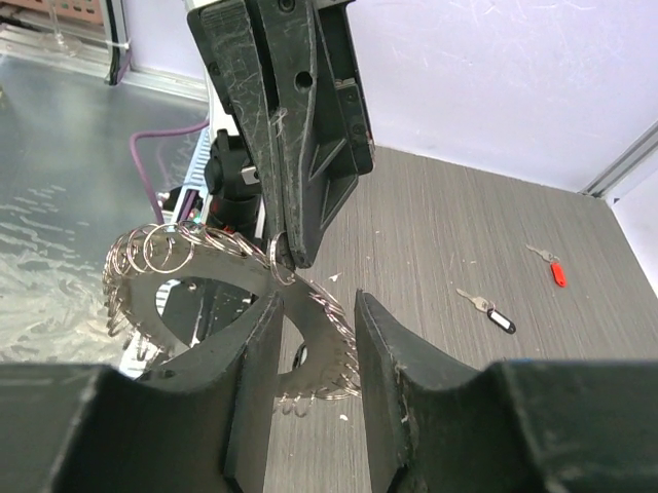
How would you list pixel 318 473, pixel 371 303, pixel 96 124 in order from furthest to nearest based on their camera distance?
pixel 96 124 > pixel 318 473 > pixel 371 303

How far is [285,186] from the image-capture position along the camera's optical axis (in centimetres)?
17.3

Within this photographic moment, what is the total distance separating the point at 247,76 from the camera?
0.589ft

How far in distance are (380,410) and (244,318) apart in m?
0.047

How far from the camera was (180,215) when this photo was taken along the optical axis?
0.568 m

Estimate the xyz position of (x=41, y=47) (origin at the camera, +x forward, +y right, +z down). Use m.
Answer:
(0.696, -0.491, -0.355)

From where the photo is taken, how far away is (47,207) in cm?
51.9

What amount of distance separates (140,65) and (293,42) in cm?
67.5

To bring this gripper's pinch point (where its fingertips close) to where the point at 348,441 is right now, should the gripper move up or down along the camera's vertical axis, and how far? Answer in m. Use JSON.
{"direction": "down", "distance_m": 0.194}

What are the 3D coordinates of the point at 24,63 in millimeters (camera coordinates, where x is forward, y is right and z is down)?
(665, -498, -313)

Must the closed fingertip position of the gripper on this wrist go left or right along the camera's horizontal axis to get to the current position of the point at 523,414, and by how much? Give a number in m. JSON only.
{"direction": "right", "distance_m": 0.018}

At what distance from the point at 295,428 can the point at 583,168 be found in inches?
32.66

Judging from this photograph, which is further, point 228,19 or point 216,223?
point 216,223

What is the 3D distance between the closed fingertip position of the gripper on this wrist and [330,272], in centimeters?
42.7

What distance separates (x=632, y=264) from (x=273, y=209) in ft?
2.763

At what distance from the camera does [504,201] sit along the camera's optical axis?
2.532ft

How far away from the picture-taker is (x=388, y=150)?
2.543ft

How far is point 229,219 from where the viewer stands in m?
0.542

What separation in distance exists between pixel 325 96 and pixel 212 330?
0.358 m

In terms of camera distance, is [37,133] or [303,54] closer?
[303,54]

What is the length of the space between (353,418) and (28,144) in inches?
22.89

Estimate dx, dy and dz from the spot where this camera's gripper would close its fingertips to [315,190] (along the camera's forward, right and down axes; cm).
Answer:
(4.2, -0.2, -4.7)

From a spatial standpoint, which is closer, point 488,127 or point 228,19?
point 228,19

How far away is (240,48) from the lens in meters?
0.178

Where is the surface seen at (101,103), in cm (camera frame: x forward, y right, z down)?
(65.6, -36.5, -24.3)

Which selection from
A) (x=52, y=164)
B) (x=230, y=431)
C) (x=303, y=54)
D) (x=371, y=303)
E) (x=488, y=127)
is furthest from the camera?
(x=488, y=127)

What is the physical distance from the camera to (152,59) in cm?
71.1
